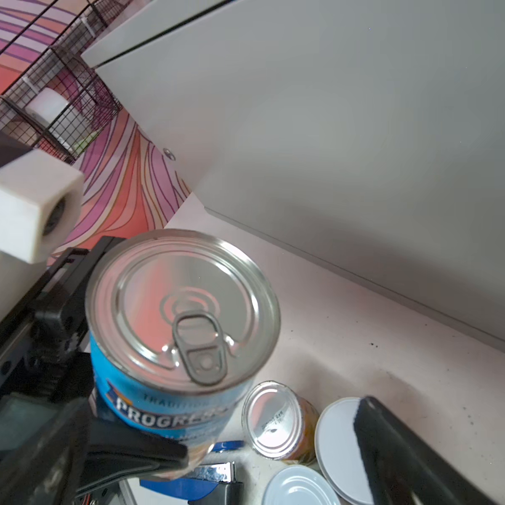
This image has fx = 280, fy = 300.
What planar nudge makes the fingers point straight at the small can near column 184, row 314? (in cm) Count right and down as positive. Answer: -1.5, -1.2
Sideways distance, fingertips to the white lid near column 335, row 437? (in cm) Use signs: + is right. Answer: 10.4
wrist cam says up or down from the tool axis for the white lid near column 335, row 437? Answer: down
After a 20 cm push forward along its pointing axis, is the end effector still shy of the white lid near column 335, row 437? Answer yes or no. Answer: no
